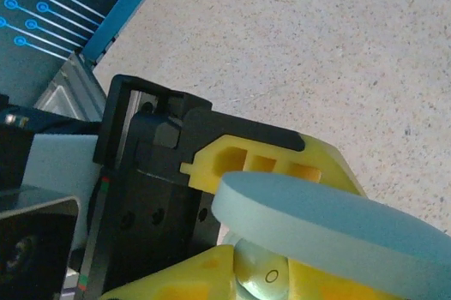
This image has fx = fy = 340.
Prompt: What planar nudge makes the fingers point straight at the lid at column 351, row 238?
A) right 0.016m, then down 0.029m
B) right 0.016m, then up 0.029m
Response: B)

Prompt: What's the horizontal offset of the pale earbud at column 269, row 273 from the tool tip in this view in m?
Response: right 0.002m

Prompt: How far does the pale earbud at column 269, row 273 lie from the point of view of this shot?
A) 0.059m
B) 0.040m
C) 0.087m
Response: C)

